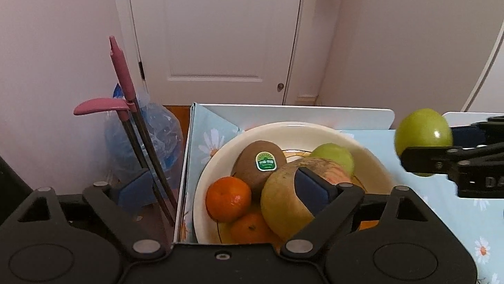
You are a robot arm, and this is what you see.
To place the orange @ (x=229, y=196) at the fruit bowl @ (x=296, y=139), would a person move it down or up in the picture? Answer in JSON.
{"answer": "up"}
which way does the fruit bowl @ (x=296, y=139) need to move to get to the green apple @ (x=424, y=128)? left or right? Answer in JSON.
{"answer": "right"}
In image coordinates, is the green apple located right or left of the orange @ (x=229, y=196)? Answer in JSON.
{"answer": "right"}
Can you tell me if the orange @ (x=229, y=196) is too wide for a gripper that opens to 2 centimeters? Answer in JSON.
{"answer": true}
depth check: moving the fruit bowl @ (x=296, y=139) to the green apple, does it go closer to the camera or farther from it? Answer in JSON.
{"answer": "closer"}
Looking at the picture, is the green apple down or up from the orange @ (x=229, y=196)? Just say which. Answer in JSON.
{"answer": "up"}
